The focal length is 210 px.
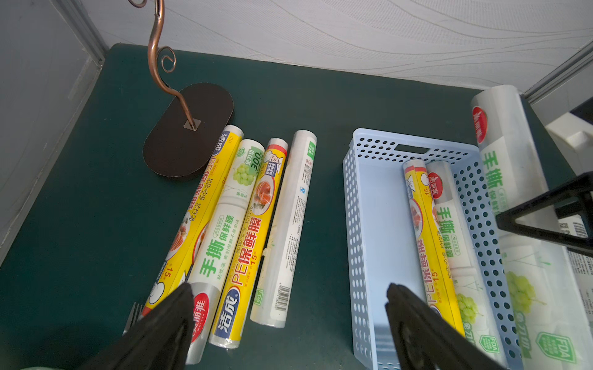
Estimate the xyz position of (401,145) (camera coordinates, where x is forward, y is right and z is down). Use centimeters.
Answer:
(40.6, 21.2, -6.3)

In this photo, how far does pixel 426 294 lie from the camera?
33.0cm

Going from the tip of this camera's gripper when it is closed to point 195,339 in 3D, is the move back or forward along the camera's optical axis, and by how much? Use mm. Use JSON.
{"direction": "forward", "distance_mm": 152}

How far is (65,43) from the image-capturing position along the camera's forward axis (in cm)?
41.6

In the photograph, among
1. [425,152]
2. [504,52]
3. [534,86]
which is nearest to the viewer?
[425,152]

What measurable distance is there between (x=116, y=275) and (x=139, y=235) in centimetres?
5.7

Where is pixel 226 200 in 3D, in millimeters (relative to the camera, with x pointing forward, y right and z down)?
(322, -104, 30)

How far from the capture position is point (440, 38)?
51.0 cm

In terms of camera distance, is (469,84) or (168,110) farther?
(469,84)

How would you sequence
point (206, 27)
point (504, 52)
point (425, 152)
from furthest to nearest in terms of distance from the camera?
point (504, 52) > point (206, 27) > point (425, 152)

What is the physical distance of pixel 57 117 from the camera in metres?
0.41

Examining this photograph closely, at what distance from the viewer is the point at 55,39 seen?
398mm

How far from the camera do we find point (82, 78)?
1.500ft

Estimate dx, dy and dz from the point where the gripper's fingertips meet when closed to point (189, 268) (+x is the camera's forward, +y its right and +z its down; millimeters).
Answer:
(197, -146, 67)

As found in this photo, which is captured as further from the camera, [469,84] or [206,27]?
[469,84]

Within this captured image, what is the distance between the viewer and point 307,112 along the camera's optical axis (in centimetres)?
48.9

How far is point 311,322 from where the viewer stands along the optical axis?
1.016ft

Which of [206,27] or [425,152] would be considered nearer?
[425,152]

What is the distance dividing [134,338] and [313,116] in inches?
18.48

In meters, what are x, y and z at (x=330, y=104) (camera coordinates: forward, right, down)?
(0.510, 0.091, -0.173)

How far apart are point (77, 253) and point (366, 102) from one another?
24.52 inches

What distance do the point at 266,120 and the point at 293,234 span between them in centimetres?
25.5

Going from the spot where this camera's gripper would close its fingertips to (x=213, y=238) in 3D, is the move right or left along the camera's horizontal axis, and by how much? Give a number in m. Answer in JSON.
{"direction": "left", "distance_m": 0.113}

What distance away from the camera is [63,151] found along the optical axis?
37.1 cm

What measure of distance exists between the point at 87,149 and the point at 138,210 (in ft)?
0.52

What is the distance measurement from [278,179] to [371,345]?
0.25 meters

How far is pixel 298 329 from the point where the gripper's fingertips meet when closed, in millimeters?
260
